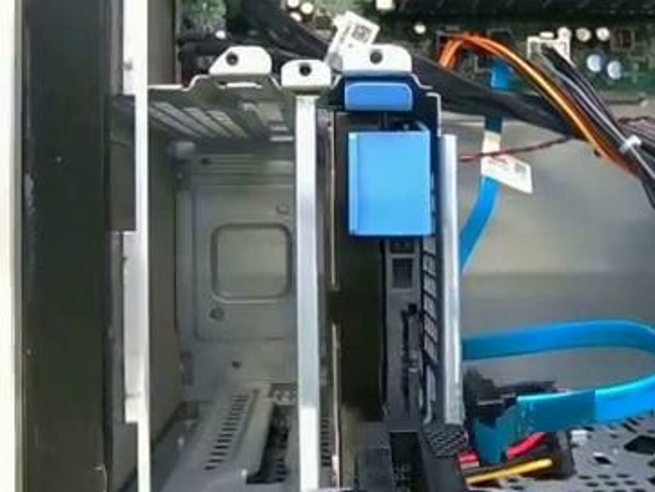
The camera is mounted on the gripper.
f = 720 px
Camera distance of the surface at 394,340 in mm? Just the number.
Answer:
188
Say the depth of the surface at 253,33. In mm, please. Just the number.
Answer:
279
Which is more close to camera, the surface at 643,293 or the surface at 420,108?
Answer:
surface at 420,108
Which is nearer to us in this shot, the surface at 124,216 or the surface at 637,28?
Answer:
surface at 124,216
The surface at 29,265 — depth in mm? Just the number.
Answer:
164
